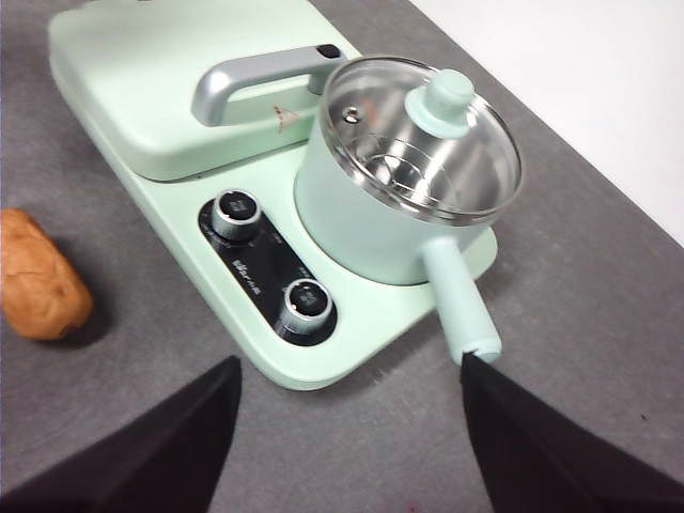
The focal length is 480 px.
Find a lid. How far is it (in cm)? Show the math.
Pixel: (392, 123)
Edge pixels: (320, 114), (520, 166)
Size in the image = √((520 − 320)² + (166 − 114)²) = 207 px
Actual size ≈ 15.7 cm
Depth = focal length × actual size / size in the image = 480 × 15.7 / 207 = 36.4 cm
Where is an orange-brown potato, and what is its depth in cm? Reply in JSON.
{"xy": [46, 298], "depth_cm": 29.9}
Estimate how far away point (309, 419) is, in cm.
35.5
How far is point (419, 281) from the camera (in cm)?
37.9
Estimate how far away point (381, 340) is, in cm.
34.6
